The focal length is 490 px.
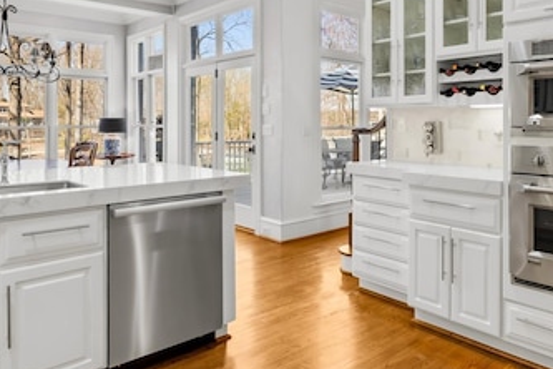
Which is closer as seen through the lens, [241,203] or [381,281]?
[381,281]

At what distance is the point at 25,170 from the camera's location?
3073 mm

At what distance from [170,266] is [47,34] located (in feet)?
20.8

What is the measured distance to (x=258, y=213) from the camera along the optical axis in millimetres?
5592

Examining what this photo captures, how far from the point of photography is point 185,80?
6.73 meters

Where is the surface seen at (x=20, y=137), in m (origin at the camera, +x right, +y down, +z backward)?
(-3.69, -0.73, -7.63)

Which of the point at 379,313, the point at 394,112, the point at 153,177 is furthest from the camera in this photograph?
the point at 394,112

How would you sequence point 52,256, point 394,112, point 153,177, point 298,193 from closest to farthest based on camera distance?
point 52,256
point 153,177
point 394,112
point 298,193

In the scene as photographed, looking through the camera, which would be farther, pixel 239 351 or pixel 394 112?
pixel 394 112

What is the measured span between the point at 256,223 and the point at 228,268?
9.02ft

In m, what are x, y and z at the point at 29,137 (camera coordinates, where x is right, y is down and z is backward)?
(-3.61, -0.74, -7.70)

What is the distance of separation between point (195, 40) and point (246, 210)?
8.20 ft

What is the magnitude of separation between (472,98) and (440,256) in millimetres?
1013

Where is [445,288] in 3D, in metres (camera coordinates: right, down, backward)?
(0.98, 0.59, -2.82)

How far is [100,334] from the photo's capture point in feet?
8.04

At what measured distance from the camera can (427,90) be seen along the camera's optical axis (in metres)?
3.24

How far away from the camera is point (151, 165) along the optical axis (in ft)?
11.0

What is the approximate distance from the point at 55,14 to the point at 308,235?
5221mm

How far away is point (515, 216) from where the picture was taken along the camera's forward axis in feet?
7.92

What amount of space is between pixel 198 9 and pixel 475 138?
4.44 meters

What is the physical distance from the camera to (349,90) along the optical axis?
585cm

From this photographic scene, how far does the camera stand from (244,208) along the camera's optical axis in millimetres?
5894

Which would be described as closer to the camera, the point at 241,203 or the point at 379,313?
the point at 379,313
